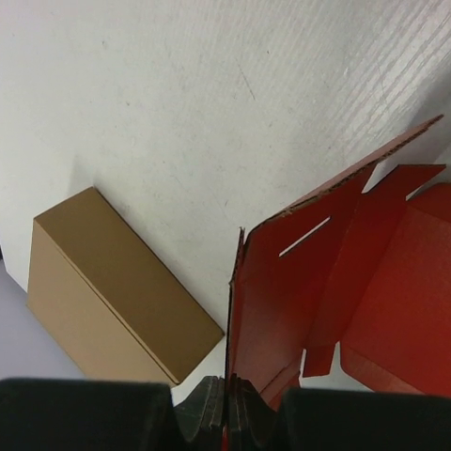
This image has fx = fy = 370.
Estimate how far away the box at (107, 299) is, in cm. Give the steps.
True span: about 17.4 cm
Endpoints: (36, 218), (179, 382)
Span in the image = sqrt((179 - 36)^2 + (382 - 218)^2) = 218 px
Depth = focal length * true span / span in the image = 370 * 17.4 / 218 = 29.5 cm
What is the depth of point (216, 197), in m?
0.248
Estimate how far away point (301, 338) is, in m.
0.196
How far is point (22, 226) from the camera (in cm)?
59.1
